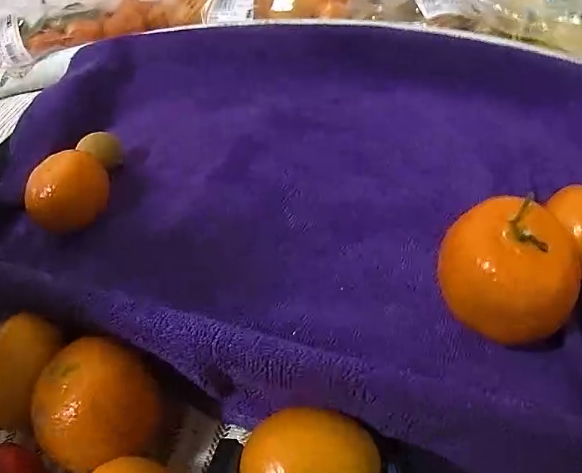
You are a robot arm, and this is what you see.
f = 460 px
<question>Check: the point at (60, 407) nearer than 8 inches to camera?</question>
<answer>Yes.</answer>
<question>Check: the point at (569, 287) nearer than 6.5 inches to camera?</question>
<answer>Yes.</answer>
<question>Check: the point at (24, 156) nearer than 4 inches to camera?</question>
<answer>No.</answer>
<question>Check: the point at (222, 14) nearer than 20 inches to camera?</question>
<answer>Yes.</answer>
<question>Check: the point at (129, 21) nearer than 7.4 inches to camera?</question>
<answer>No.</answer>
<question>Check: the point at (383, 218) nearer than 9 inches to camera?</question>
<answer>Yes.</answer>
